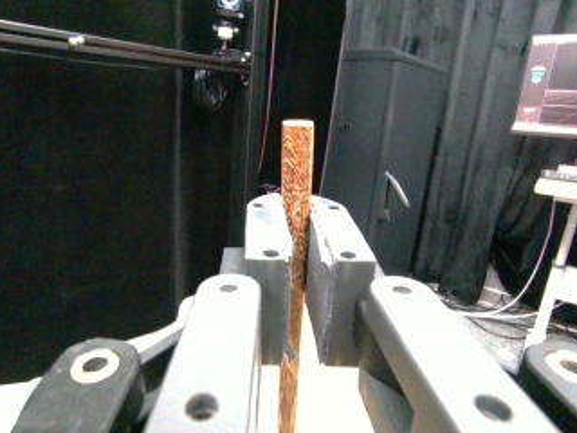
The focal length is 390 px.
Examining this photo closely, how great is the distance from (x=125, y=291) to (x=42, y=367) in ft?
1.041

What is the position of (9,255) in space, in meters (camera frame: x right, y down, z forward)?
(-0.707, 0.098, 0.936)

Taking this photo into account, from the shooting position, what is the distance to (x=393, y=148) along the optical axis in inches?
60.92

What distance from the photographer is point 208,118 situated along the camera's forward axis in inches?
54.53

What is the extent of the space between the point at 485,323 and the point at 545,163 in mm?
765

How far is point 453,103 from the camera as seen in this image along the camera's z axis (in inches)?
76.90

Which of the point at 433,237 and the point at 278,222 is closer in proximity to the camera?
the point at 278,222

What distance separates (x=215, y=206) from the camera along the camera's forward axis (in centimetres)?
152.5

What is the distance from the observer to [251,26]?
1321mm

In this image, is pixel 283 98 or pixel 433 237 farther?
pixel 433 237

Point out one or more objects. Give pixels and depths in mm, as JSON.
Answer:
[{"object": "single wooden chopstick", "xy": [294, 193], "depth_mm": 98}]

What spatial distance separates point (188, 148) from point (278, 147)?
33.8 centimetres

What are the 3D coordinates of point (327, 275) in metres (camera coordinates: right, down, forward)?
(0.008, 0.012, 0.082)

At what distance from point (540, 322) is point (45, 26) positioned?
6.543 feet

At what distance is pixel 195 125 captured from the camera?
4.428ft

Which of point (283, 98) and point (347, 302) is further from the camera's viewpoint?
point (283, 98)

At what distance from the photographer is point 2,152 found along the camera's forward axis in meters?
0.874

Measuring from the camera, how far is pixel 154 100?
1193mm
